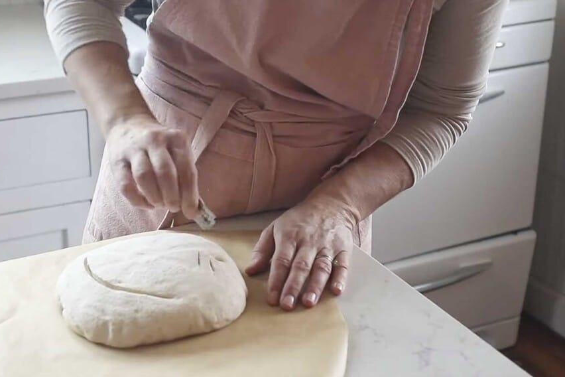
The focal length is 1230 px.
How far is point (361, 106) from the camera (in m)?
1.66
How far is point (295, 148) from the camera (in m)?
1.68
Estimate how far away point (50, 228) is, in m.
2.38
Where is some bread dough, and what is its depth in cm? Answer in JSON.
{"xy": [151, 290], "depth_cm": 151.2}
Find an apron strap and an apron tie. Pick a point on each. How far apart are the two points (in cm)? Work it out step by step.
Apron strap: at (208, 133), depth ~ 166.7 cm
Apron tie: at (260, 149), depth ~ 166.7 cm
Difference in the image plane ~ 7.3 cm
Depth difference = 166.7 - 166.7 = 0.0 cm
Distance = sqrt(difference in the image plane**2 + depth difference**2) = sqrt(7.3**2 + 0.0**2) = 7.3 cm
